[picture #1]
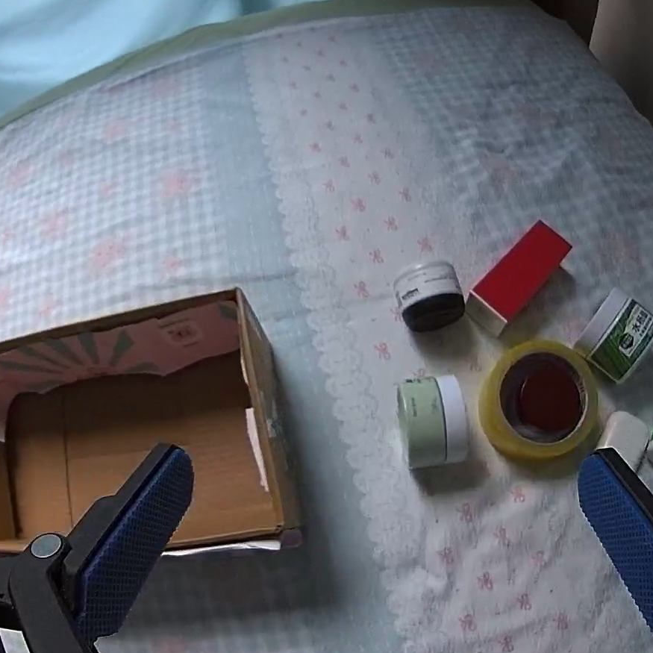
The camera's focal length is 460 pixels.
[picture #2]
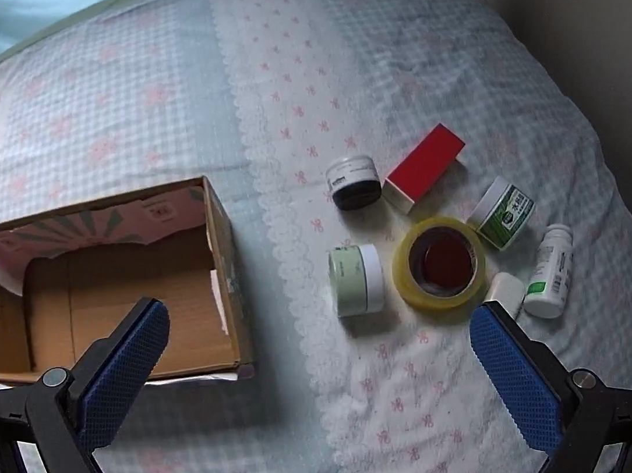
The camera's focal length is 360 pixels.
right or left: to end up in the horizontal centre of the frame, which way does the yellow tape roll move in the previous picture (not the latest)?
left

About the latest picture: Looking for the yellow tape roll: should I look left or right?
right

